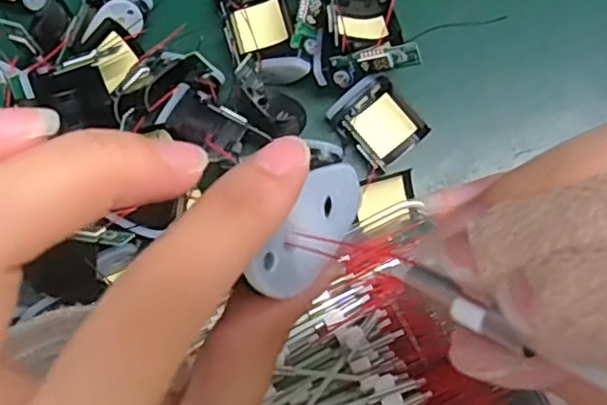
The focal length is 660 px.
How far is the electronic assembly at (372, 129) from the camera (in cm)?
33.7
